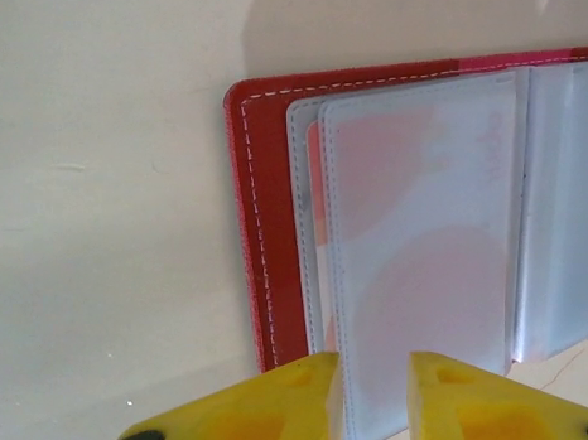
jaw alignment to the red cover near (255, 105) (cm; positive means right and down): (-2.3, -4.5)
